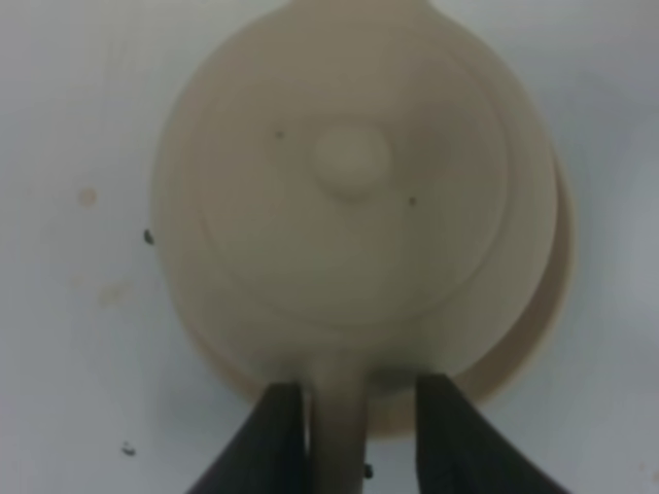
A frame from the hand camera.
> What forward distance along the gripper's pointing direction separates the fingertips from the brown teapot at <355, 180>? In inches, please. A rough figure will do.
About 1 in along the axis.
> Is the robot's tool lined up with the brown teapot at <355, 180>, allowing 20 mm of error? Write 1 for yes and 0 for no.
0
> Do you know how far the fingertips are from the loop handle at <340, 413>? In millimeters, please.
About 3 mm straight-line.
